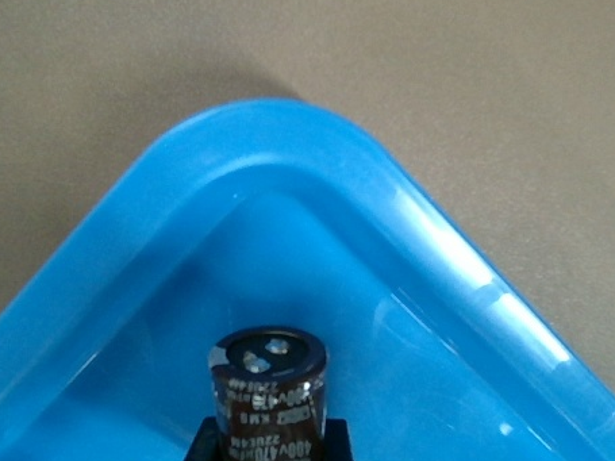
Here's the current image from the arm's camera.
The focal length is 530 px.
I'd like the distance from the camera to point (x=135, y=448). around 15.7 cm
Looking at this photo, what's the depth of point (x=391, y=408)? around 16.1 cm
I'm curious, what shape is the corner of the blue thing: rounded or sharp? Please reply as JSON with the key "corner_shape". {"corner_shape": "rounded"}
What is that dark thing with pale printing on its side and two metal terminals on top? An electrolytic capacitor
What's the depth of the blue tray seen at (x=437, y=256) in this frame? around 11.9 cm
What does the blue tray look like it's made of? Shiny plastic
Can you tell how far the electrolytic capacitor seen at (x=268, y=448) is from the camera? around 12.4 cm
